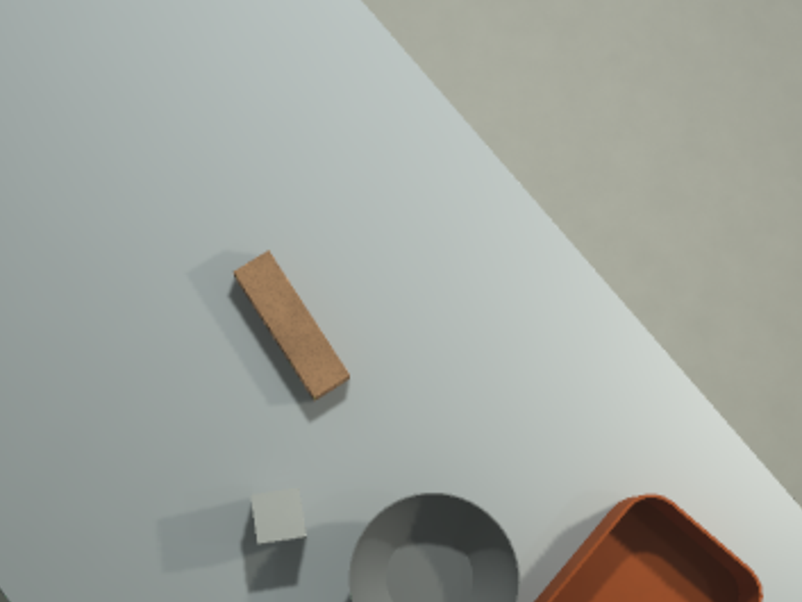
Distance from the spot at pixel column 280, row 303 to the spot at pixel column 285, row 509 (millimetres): 220 mm
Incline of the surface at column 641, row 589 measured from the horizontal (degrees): 0 deg
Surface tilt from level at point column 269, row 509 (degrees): 0 deg
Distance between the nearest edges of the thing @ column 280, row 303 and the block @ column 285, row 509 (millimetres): 96 mm
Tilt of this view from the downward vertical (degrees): 14 deg
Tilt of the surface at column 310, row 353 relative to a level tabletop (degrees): 0 deg
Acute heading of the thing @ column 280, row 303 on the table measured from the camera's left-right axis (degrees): 57 deg
